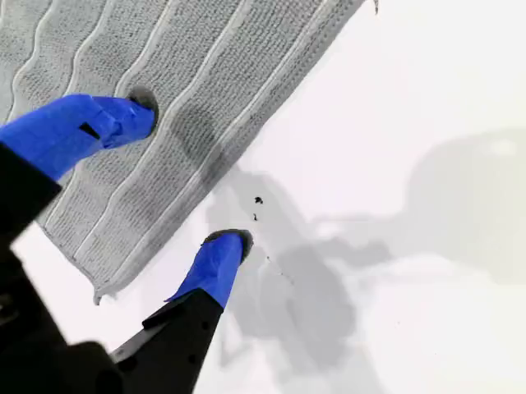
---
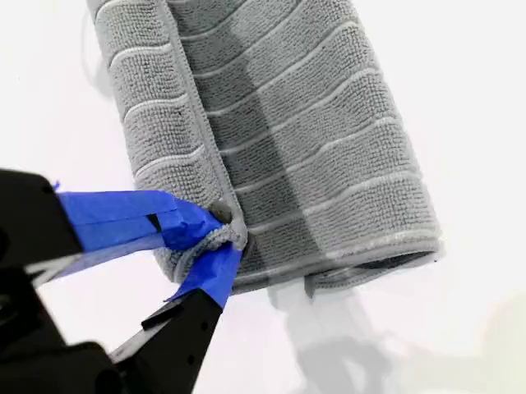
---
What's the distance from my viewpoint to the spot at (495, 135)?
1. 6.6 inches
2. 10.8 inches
1
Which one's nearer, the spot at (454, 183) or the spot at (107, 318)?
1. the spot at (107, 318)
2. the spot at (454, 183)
2
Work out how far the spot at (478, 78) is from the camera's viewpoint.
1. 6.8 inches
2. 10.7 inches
1
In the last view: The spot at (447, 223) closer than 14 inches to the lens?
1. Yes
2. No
1
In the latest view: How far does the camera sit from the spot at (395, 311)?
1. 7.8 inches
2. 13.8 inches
1
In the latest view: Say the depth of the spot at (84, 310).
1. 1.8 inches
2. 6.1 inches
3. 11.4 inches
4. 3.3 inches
3
